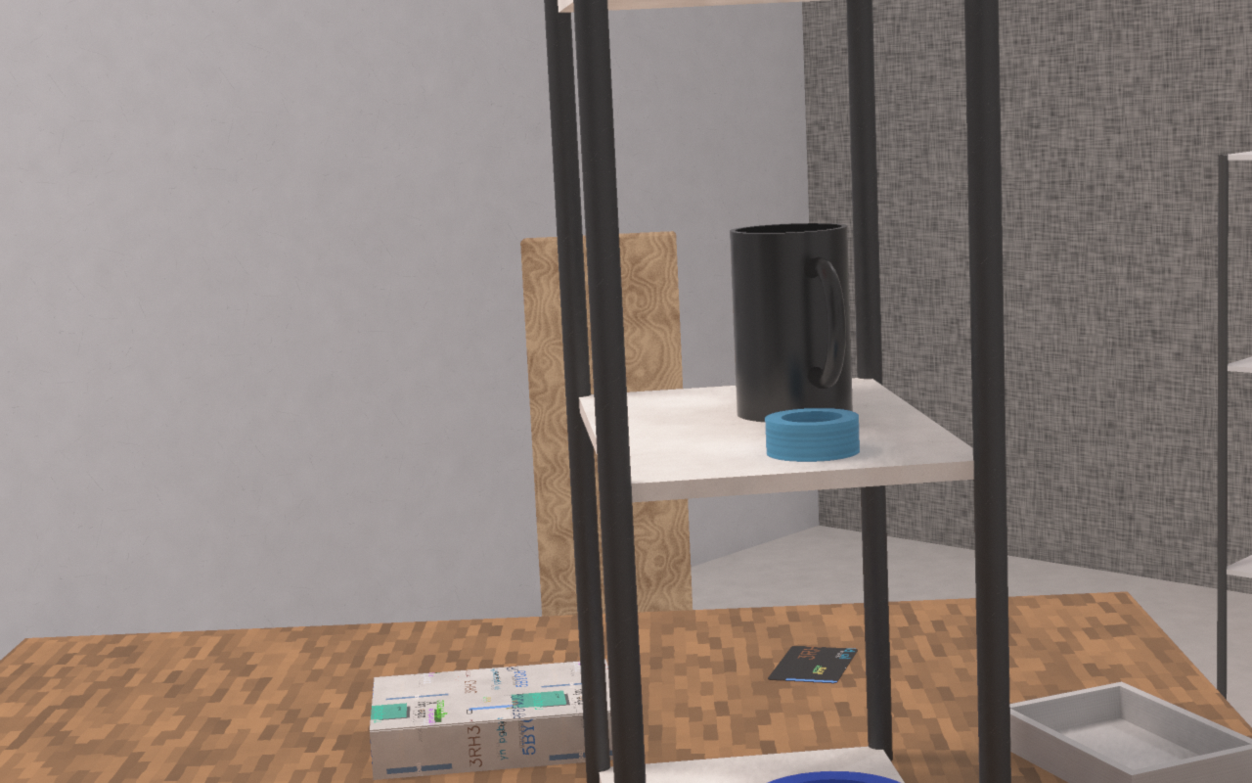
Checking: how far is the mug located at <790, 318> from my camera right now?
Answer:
It's 106cm away.
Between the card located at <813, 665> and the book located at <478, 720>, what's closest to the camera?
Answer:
I'd say the book.
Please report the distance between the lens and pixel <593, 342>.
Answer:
92cm, roughly.
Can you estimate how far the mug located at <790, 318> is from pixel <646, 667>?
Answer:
Somewhere around 50cm.
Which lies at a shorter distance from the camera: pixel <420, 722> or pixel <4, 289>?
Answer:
Pixel <420, 722> is nearer the lens.
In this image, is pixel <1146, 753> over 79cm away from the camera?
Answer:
Yes
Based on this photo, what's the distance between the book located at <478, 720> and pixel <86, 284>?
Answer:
approx 276cm
